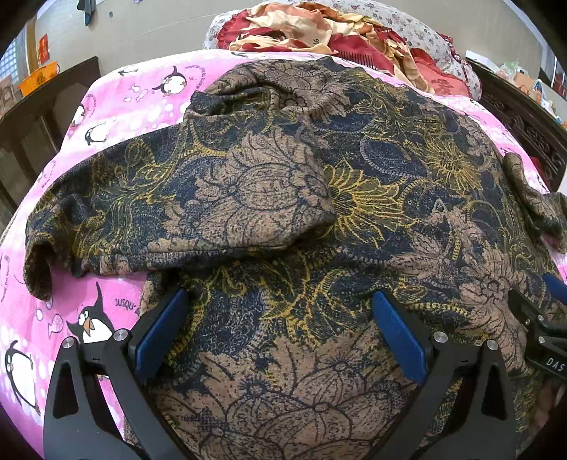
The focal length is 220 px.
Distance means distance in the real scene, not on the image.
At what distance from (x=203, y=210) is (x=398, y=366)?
5.04 inches

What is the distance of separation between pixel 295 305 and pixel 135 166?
15.6 centimetres

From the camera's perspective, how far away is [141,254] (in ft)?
0.323

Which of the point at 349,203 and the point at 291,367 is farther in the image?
the point at 349,203

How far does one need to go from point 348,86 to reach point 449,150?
13.7cm

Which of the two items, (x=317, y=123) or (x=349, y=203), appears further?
(x=317, y=123)

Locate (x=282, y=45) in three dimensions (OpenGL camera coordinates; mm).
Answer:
(5, 406, -345)

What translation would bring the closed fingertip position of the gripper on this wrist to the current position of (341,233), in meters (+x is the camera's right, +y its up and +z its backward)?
(0.038, 0.034, 0.000)

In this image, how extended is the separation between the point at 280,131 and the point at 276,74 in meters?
0.116

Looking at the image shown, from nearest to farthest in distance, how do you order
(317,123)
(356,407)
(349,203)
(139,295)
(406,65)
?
(356,407) → (139,295) → (349,203) → (317,123) → (406,65)

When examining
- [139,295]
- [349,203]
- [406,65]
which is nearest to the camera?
[139,295]

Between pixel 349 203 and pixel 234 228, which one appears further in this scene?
pixel 349 203

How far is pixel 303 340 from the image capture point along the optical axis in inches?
3.59

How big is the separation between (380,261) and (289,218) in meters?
0.060

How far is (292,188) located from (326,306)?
61 mm

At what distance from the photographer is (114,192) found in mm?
131

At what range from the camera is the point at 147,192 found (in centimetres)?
12.5

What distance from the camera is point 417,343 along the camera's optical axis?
0.203 ft

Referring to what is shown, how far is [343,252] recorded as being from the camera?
11.5 centimetres

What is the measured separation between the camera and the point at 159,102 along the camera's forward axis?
7.68 inches

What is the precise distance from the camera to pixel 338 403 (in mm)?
73

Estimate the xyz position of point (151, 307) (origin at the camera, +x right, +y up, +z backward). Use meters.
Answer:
(-0.067, -0.039, -0.095)

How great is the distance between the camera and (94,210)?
0.124m

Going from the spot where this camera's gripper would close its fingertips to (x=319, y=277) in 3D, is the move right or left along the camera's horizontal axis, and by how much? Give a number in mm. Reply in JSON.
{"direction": "right", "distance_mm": 20}

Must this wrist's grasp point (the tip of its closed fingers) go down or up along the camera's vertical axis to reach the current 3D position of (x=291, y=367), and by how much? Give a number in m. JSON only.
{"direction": "down", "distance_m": 0.026}

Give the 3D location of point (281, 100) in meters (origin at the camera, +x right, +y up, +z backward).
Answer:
(0.001, 0.136, -0.196)

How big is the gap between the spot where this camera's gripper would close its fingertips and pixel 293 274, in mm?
26
